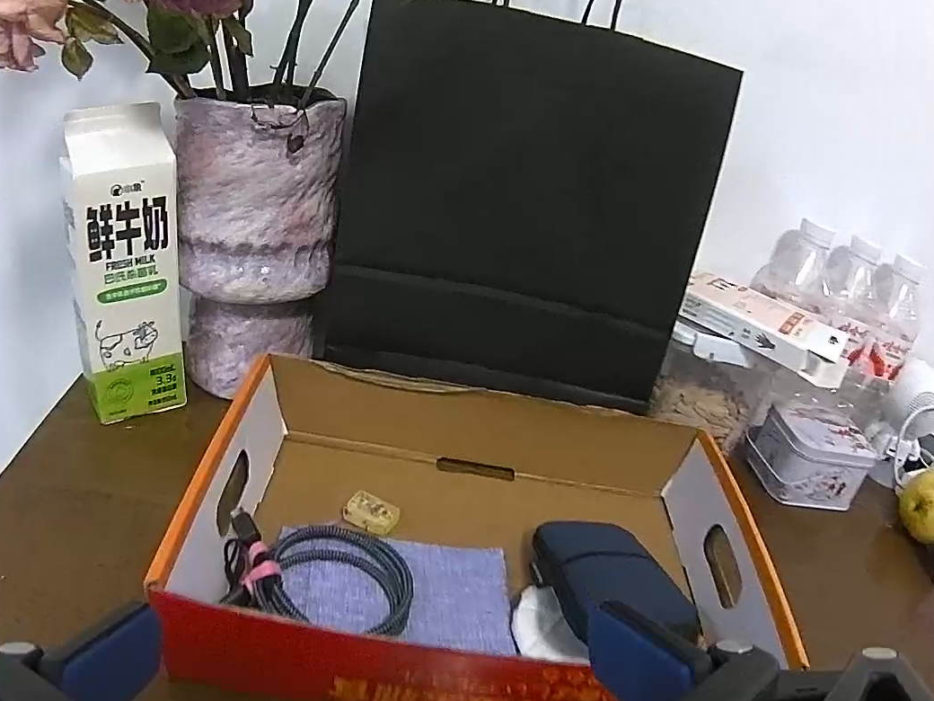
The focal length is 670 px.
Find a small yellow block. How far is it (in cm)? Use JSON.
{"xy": [371, 510], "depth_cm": 43.1}
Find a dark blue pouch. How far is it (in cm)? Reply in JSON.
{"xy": [604, 571], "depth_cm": 35.1}
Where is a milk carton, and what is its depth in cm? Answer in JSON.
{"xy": [124, 265], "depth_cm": 43.1}
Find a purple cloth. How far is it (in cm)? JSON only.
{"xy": [434, 607], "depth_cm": 38.0}
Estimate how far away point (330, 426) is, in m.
0.493
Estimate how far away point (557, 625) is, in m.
0.358
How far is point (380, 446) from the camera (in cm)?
49.8
